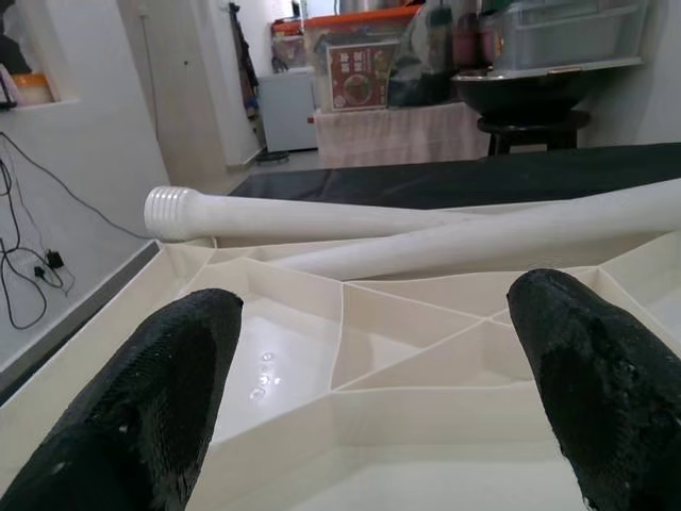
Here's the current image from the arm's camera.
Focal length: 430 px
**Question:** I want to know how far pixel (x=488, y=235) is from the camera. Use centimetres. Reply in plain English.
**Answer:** Along the camera's viewing axis, pixel (x=488, y=235) is 28.6 cm out.

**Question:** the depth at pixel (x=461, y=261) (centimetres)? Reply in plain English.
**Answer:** In this image, the depth of pixel (x=461, y=261) is roughly 28.8 cm.

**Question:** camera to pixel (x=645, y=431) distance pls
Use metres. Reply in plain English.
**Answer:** The estimated depth of pixel (x=645, y=431) from the camera is 0.060 m.

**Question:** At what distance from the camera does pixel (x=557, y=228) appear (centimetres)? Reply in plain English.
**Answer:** The distance between the lens and pixel (x=557, y=228) is 27.8 cm.

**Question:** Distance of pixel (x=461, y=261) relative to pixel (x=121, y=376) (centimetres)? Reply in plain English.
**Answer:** The straight-line distance between pixel (x=121, y=376) and pixel (x=461, y=261) is 25.1 cm.

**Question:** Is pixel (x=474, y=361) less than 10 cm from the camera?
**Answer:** no

